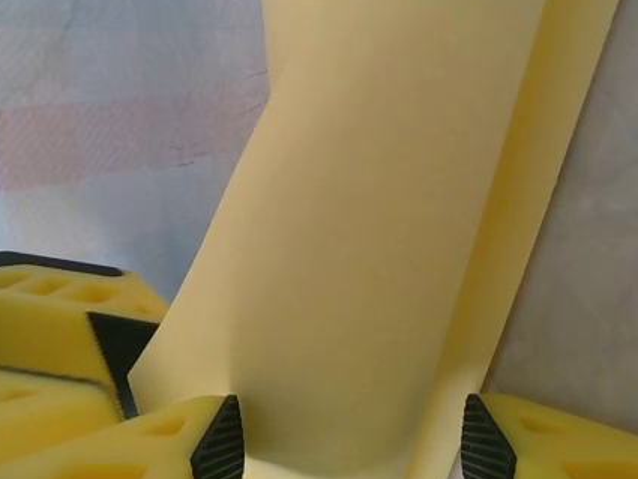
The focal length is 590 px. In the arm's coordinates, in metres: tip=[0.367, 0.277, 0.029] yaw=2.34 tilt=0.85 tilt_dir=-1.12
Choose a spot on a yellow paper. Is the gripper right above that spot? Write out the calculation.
Yellow paper: pixel (314, 304)
Where the gripper would land: (363, 418)
Error right in the picture ≈ -0.006 m
Error up in the picture ≈ 0.018 m
Picture right, in the arm's axes = (cos(yaw), sin(yaw)) = (cos(2.34), sin(2.34)) = (-0.696, 0.718)
Picture up, in the arm's axes = (-sin(yaw), cos(yaw)) = (-0.718, -0.696)
Move = error right × picture right + error up × picture up = -0.006 × (-0.696, 0.718) + 0.018 × (-0.718, -0.696) = (-0.009, -0.017) m
Goal = tip + move = (0.367, 0.277) + (-0.009, -0.017) = (0.358, 0.260) m
Distance to move = √((-0.009)² + (-0.017)²) = 0.019 m
Lined up (within 0.02 m)? 0.019 < 0.02, so yes
